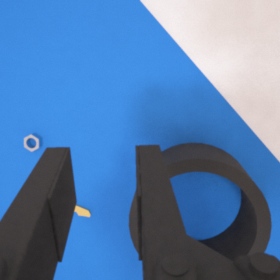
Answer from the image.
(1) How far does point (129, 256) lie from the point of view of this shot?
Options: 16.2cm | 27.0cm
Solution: 27.0cm
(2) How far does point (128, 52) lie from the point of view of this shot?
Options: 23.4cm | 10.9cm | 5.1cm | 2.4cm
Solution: 23.4cm
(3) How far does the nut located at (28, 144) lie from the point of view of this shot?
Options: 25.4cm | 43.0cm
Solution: 25.4cm
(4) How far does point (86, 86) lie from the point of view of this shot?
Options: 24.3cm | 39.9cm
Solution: 24.3cm
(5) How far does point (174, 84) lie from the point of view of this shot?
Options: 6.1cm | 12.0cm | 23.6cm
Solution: 23.6cm
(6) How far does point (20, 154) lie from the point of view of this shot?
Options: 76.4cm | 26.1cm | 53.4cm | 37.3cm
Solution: 26.1cm
